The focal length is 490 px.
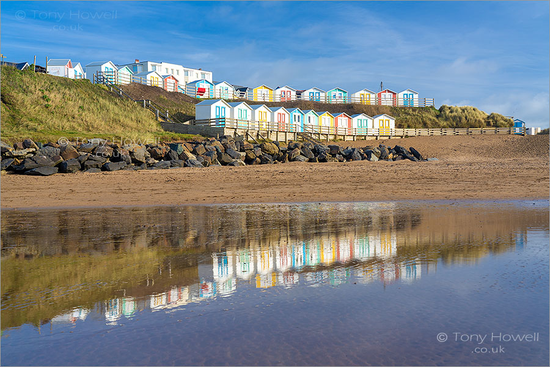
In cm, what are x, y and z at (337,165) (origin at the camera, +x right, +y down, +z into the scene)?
(366, -106, 2875)

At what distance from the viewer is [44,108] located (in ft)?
129

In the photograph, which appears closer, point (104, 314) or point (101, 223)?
point (104, 314)

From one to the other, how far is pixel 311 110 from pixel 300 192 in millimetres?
50102

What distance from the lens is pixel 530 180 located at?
17984 mm

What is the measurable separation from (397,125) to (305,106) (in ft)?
48.0

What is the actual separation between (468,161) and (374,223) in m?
25.6

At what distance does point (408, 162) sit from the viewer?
30344 millimetres

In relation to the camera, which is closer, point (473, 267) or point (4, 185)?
point (473, 267)

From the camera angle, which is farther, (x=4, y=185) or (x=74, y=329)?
(x=4, y=185)

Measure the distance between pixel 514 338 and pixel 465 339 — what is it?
36 cm

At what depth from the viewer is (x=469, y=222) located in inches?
367

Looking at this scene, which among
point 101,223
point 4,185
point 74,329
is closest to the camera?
point 74,329

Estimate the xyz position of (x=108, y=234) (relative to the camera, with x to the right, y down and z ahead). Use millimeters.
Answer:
(-3049, 934, 8922)

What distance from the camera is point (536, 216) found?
9.97m

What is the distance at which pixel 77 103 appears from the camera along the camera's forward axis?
142 feet

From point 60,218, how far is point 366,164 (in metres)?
21.0

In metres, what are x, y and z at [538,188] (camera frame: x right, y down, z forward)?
(8.61, 0.17, 15.91)

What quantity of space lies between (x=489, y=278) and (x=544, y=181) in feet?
47.8

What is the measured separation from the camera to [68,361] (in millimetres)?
3334

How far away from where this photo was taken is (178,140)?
3922 cm

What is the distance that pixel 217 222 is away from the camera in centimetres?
1022

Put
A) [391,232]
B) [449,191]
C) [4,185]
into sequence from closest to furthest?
[391,232], [449,191], [4,185]
